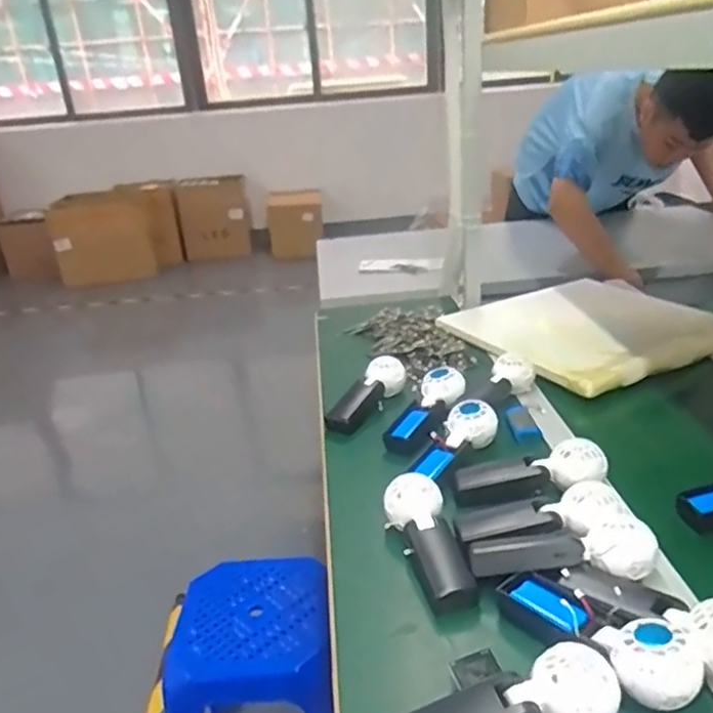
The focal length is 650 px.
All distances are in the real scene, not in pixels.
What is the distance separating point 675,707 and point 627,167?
1354 mm

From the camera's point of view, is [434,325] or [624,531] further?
[434,325]

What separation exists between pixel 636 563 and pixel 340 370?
27.41 inches

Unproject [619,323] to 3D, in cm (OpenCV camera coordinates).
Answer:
(44.4, -5.5, 109.2)

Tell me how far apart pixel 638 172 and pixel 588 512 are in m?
1.175

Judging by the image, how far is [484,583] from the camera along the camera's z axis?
1.976 feet

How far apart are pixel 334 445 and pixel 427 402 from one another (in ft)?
0.465

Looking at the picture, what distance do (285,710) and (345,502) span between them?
708mm

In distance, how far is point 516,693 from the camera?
1.547ft

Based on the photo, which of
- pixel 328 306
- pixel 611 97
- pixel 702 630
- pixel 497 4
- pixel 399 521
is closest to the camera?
pixel 702 630

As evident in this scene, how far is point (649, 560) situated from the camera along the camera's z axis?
22.81 inches

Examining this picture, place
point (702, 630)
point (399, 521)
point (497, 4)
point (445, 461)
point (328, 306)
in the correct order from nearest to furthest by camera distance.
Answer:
point (702, 630) → point (399, 521) → point (445, 461) → point (497, 4) → point (328, 306)

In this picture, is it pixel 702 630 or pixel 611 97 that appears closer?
pixel 702 630

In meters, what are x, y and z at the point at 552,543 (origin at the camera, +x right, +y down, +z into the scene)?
(0.187, 0.179, 0.606)

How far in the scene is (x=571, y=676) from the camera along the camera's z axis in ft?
1.524

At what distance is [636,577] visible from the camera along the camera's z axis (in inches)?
22.81

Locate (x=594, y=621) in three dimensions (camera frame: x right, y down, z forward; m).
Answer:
(0.202, 0.224, 0.533)

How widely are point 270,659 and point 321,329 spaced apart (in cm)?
64.7

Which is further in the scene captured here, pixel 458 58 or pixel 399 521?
pixel 458 58

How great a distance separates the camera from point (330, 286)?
2022 millimetres

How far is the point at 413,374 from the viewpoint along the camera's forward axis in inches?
41.54

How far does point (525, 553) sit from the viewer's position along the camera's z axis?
1.987 feet

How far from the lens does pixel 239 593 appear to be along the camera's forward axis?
3.460 feet
